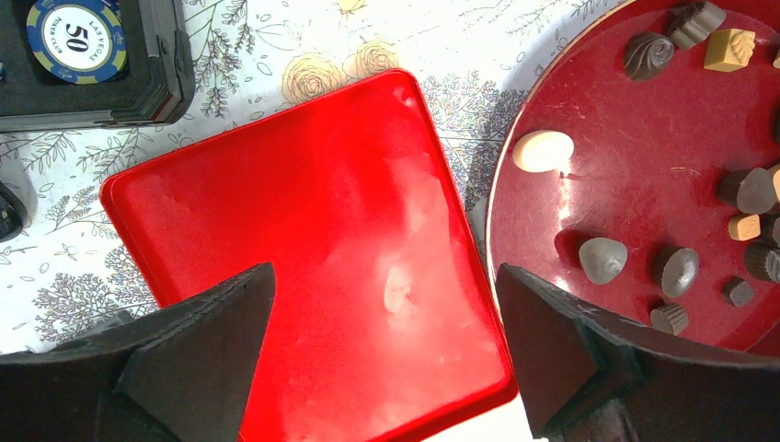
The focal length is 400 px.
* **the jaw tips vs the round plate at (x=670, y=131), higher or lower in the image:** lower
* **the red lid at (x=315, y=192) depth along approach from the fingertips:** 9.7 centimetres
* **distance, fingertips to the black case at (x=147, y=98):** 14.0 centimetres
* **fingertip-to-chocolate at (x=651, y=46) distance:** 22.9 centimetres
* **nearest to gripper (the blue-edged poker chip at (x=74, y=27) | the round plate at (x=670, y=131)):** the blue-edged poker chip
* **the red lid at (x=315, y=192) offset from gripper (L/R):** 4.7 centimetres to the left
